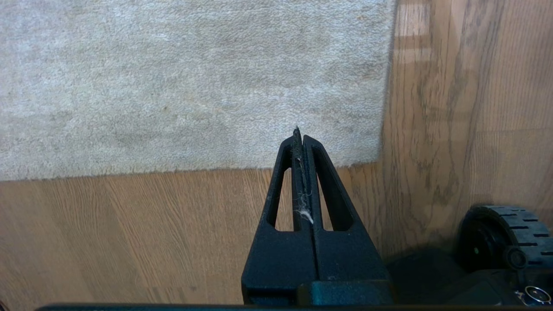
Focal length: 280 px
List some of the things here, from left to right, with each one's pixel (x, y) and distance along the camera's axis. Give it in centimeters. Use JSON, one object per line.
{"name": "beige rug", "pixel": [100, 87], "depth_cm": 43.2}
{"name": "black rubber wheel", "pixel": [487, 234], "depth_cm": 44.2}

